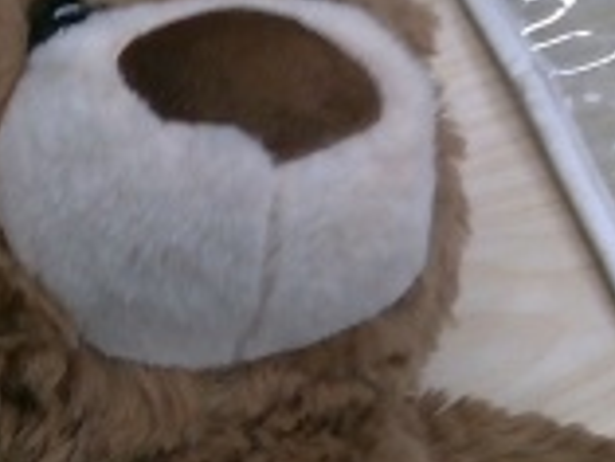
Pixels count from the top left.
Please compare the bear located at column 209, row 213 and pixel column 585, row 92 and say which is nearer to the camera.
The bear located at column 209, row 213.
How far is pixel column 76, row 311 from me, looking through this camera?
11.1 cm.
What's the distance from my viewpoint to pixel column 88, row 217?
10.4 cm.
